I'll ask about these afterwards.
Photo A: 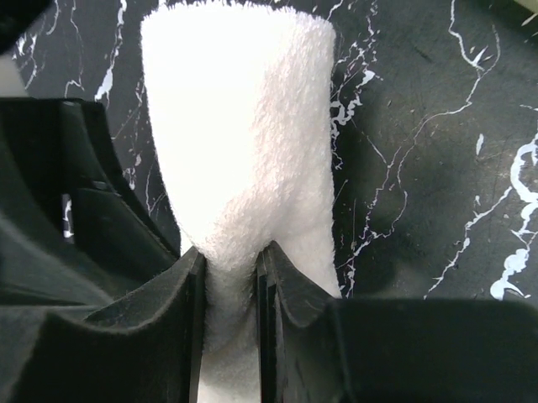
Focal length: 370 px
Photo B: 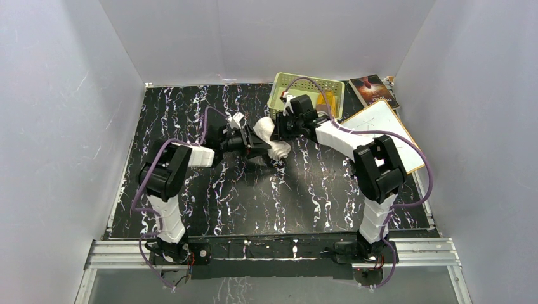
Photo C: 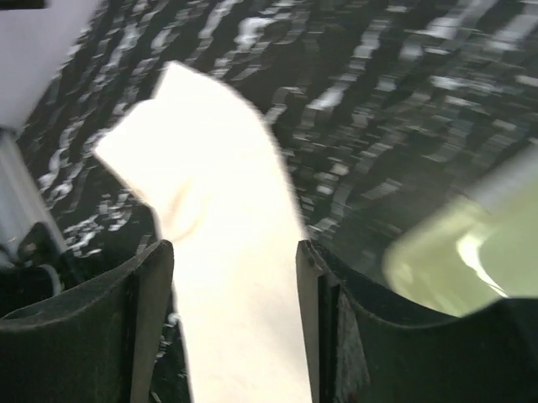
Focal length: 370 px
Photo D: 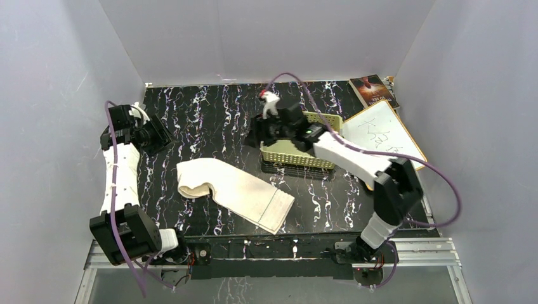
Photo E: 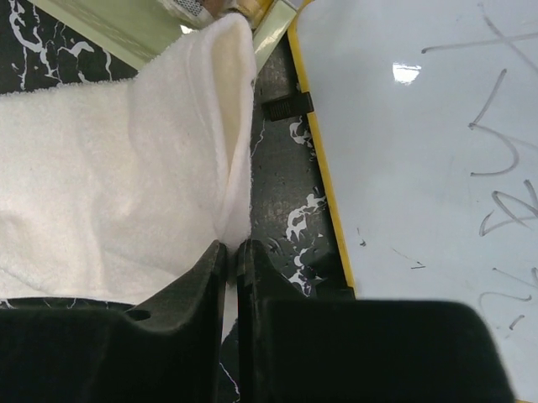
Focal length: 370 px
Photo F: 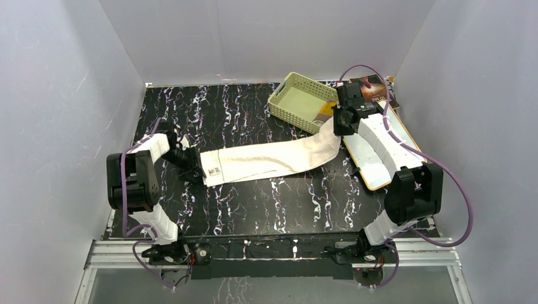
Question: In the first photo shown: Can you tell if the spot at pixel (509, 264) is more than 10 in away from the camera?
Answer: No

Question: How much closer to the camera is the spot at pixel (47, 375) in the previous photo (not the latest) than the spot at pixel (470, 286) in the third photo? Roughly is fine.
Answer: 10 in

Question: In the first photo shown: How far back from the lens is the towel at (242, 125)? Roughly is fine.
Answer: 4 in

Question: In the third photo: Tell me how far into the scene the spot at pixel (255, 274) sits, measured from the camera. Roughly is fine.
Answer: 14 in

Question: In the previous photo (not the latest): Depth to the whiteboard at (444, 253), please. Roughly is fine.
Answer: 9 in

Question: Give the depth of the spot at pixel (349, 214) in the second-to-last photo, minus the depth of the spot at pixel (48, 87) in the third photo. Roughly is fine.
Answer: -11 in

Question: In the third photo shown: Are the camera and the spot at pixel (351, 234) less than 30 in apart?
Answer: Yes

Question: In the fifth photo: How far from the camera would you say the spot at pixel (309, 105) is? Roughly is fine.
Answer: 9 in

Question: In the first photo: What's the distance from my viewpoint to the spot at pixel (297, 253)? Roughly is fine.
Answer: 5 in

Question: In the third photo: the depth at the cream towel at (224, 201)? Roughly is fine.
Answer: 15 in

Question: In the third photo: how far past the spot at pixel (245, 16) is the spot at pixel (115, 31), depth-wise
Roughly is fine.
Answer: 4 in

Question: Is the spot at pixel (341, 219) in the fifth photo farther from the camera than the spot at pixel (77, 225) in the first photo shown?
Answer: Yes

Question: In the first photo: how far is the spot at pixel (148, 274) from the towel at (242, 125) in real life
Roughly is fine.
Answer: 5 in

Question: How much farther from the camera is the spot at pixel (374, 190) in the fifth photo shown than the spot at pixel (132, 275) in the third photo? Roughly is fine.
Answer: 6 in

